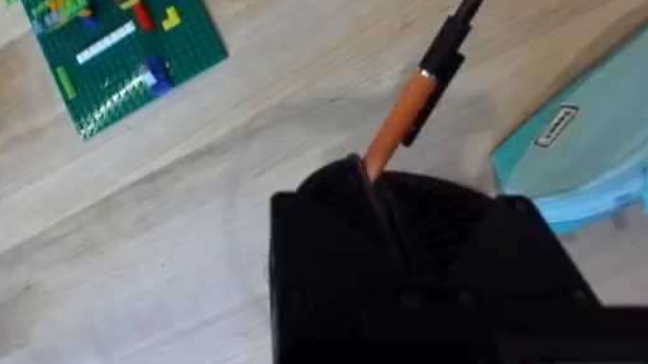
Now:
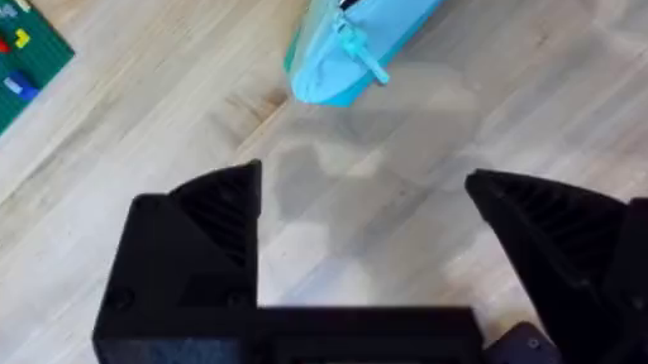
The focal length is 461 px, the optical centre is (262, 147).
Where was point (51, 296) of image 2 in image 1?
[122, 330]
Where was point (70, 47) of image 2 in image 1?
[225, 47]
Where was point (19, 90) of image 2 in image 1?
[151, 80]
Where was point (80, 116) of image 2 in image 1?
[214, 133]
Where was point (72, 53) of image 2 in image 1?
[226, 55]
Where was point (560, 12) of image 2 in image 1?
out of view
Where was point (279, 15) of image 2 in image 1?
[507, 88]
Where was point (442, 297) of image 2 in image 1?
out of view
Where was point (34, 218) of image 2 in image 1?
[127, 233]
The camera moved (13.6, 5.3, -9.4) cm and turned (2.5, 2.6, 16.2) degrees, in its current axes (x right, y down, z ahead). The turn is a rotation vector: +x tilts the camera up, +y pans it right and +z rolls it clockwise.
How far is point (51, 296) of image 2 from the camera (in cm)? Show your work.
Match in image 1: (122, 330)
Lens distortion: small
Without the rotation = (122, 330) rotated by (-2.5, -2.6, -16.2) degrees = (158, 392)
Disparity in x = 158 - 51 = 107 px
Pixels from centre = 158 - 262 = -104 px
Depth = (focal length * move right - pixels from centre * move ahead) / disparity = (461 * 13.6 - (-104) * (-9.4)) / 107 = (6269.6 - 977.6) / 107 = 5292 / 107 = 49.5 cm
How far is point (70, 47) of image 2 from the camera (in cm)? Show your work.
Match in image 1: (225, 47)
Lens distortion: small
Without the rotation = (225, 47) rotated by (-2.5, -2.6, -16.2) degrees = (181, 84)
Disparity in x = 181 - 70 = 111 px
Pixels from centre = 181 - 262 = -81 px
Depth = (focal length * move right - pixels from centre * move ahead) / disparity = (461 * 13.6 - (-81) * (-9.4)) / 111 = (6269.6 - 761.4) / 111 = 5508.2 / 111 = 49.6 cm
